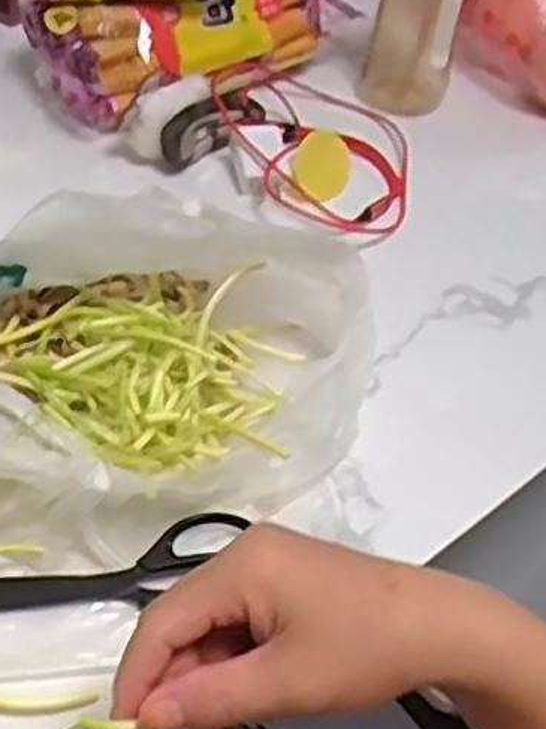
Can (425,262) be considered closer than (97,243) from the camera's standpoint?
No

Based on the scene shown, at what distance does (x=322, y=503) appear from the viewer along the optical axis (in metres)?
0.512

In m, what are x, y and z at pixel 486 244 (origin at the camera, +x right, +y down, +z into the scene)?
(0.210, -0.116, 0.953)

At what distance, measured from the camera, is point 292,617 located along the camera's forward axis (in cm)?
31.6

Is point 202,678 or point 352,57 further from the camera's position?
point 352,57

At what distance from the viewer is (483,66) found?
2.887ft

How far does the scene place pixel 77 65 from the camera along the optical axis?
2.406ft

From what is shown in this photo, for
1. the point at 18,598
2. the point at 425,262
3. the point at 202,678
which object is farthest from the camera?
the point at 425,262

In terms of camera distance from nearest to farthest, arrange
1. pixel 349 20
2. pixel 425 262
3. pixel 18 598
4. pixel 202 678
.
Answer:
pixel 202 678 → pixel 18 598 → pixel 349 20 → pixel 425 262

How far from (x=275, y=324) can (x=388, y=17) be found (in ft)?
1.178

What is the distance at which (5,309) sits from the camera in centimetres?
58.4

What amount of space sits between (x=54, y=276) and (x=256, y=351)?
130mm

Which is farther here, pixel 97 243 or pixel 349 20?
pixel 349 20

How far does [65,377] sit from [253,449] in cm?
11.0

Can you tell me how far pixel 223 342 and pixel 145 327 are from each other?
0.056m

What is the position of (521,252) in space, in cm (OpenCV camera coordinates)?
(24.1, -10.8, 94.6)

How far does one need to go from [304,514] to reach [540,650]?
195 mm

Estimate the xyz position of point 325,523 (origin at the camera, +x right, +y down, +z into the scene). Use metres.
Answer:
(0.028, 0.085, 0.506)

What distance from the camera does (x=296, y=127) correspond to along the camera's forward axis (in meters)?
0.797

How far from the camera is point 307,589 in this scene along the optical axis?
0.317 meters

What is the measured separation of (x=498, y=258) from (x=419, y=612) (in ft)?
2.254

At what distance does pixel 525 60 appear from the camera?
82.7 cm

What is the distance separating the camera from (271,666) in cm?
31.5
